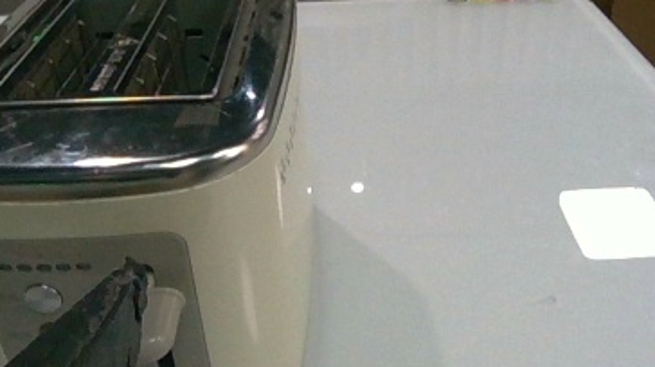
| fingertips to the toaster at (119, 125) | 20 centimeters |
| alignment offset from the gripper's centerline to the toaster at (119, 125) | left by 10 centimeters; down by 7 centimeters |
